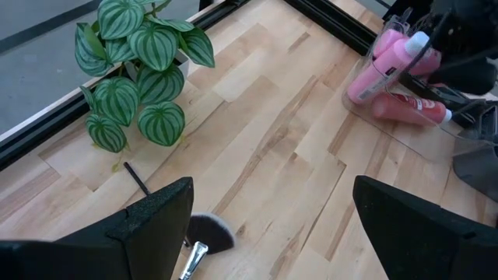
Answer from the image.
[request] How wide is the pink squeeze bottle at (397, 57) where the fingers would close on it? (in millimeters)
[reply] Edge to edge, the pink squeeze bottle at (397, 57) spans 36 mm.
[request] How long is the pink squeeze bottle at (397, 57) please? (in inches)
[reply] At its longest, the pink squeeze bottle at (397, 57) measures roughly 6 in.
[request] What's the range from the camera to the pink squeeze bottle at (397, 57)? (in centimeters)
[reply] Seen from the camera, the pink squeeze bottle at (397, 57) lies at a depth of 38 cm.
